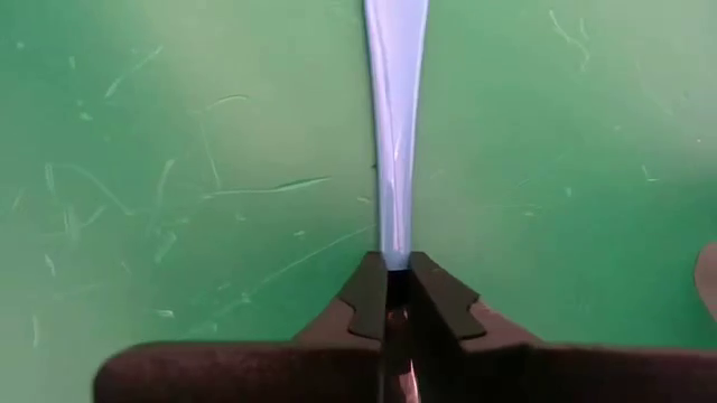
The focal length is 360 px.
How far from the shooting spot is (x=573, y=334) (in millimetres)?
106

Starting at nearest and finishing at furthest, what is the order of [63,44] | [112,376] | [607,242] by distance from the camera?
1. [112,376]
2. [63,44]
3. [607,242]

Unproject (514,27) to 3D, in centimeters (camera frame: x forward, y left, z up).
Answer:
(10.5, -4.5, 5.1)

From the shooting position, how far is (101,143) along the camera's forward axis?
0.09 meters

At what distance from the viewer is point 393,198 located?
0.324ft

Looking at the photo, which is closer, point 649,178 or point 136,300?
point 136,300

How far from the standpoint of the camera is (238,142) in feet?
0.31

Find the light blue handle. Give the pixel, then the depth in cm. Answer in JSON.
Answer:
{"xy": [394, 243], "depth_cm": 9.8}

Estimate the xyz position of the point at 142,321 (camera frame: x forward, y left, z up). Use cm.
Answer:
(8.9, 5.4, -2.9)

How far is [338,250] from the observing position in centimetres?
9.6

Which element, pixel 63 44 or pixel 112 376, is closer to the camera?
pixel 112 376

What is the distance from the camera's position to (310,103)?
0.316ft

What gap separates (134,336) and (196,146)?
49 mm

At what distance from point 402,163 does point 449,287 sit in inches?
1.42

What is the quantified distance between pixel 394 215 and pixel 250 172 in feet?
0.13

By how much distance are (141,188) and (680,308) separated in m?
0.16

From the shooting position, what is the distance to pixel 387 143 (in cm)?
9.9

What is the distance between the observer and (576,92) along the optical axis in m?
0.11
